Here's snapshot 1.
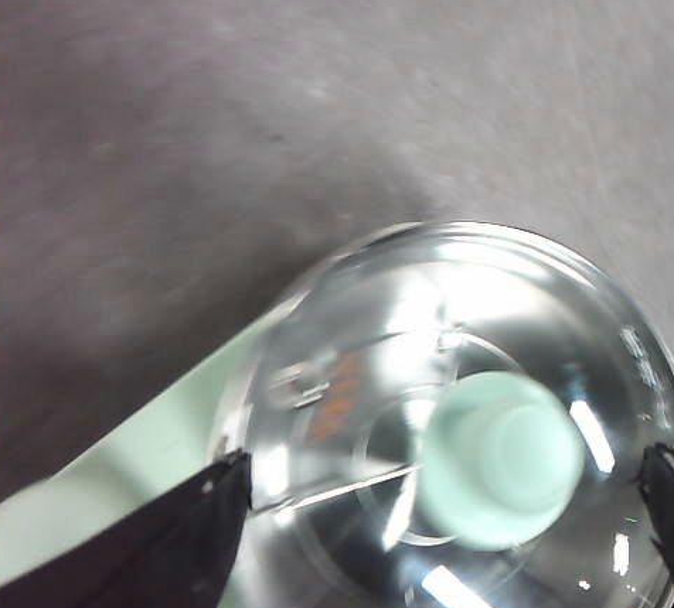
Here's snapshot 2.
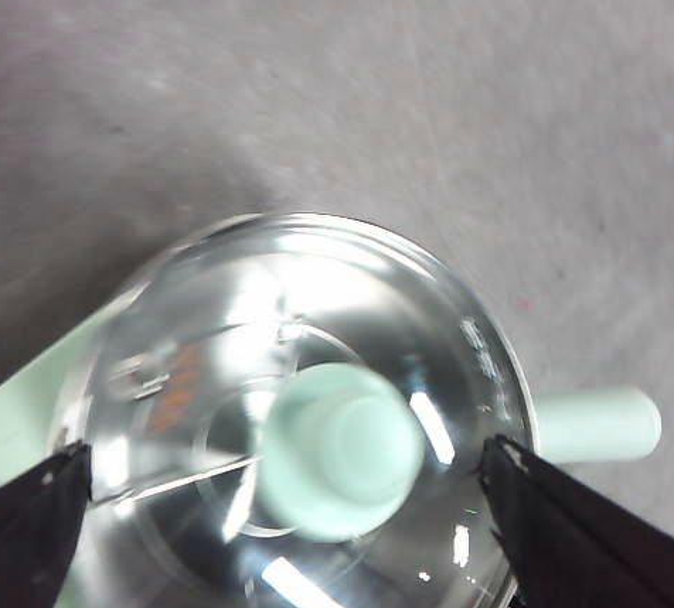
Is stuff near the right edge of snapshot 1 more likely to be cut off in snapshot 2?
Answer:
no
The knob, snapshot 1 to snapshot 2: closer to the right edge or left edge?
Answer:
left edge
